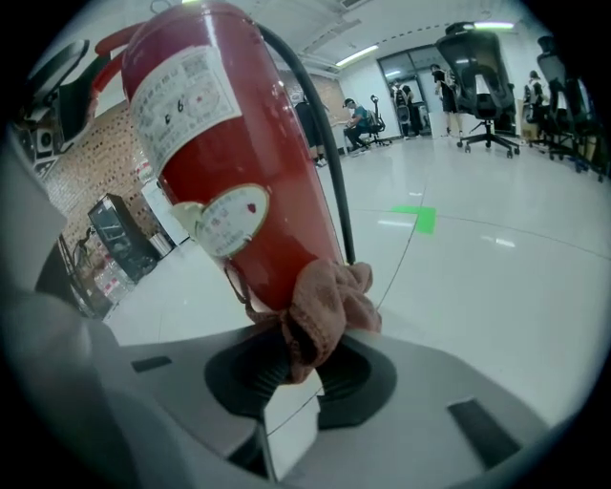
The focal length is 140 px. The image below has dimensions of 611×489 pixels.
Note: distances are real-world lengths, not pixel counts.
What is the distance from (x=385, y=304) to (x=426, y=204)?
1.254 ft

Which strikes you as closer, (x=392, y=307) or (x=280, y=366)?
(x=280, y=366)

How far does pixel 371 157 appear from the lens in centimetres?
152.8

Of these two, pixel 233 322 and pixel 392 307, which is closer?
pixel 392 307

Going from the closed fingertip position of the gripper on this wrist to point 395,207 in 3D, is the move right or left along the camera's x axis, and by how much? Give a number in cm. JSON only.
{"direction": "right", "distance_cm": 31.3}

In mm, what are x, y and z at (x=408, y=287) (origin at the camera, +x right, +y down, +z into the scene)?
(181, 78, 215)

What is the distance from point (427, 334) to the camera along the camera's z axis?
143 mm

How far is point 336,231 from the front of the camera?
1.453 ft

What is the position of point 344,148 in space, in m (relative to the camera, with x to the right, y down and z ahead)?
(0.963, -2.284, 3.084)

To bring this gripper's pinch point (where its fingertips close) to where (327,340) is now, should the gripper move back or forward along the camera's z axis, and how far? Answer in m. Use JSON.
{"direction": "back", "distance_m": 0.033}

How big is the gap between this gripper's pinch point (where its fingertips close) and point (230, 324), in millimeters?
285

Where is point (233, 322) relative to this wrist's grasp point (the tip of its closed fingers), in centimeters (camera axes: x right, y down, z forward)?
(-16.0, 13.5, 18.6)

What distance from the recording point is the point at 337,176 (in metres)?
0.156

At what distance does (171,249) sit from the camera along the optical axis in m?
1.498

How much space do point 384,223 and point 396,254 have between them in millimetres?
134

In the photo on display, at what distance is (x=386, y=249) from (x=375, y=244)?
0.032 meters

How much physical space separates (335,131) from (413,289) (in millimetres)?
3889

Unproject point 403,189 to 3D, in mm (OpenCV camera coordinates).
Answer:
(416, -222, 518)

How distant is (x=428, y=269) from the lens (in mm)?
220

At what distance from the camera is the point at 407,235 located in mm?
312

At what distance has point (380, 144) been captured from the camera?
9.144 feet

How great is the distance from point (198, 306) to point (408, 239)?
64.8cm

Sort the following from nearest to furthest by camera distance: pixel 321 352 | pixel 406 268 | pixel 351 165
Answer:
pixel 321 352 < pixel 406 268 < pixel 351 165

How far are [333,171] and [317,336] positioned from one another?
16.1cm

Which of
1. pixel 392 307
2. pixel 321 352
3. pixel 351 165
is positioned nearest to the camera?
pixel 321 352

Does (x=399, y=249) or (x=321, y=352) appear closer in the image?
(x=321, y=352)

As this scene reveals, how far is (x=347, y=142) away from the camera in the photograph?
303.5 cm
